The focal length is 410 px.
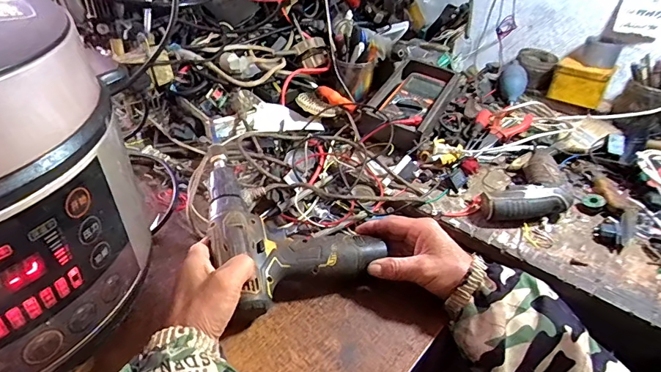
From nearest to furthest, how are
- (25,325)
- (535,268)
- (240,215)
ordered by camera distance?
(25,325), (240,215), (535,268)

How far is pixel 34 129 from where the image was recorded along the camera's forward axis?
0.794 ft

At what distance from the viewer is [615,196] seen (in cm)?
62.2

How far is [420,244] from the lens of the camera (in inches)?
18.42

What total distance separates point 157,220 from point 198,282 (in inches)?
7.86

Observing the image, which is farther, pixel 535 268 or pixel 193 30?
pixel 193 30

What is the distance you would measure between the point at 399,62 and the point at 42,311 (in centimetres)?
75.7

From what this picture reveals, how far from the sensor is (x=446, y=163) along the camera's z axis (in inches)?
25.42

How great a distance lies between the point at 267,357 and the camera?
16.22 inches

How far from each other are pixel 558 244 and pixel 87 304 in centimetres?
53.8

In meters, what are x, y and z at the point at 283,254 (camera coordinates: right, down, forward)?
(-0.051, 0.076, 0.456)

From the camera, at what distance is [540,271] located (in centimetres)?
50.6

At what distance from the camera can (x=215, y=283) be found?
363 millimetres

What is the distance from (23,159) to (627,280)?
0.61 metres

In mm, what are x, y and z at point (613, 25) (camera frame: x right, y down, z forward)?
(635, -359, 926)

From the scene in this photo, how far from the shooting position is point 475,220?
0.57m

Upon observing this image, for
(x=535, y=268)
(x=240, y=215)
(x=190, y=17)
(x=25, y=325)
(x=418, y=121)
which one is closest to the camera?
(x=25, y=325)

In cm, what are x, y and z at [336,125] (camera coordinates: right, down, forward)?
(1.2, -11.4, 78.0)

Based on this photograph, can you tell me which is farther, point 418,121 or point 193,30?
point 193,30

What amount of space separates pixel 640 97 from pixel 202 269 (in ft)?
3.24

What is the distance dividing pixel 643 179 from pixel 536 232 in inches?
9.28

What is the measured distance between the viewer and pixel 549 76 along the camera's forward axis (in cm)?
94.0

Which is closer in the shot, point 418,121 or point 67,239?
point 67,239
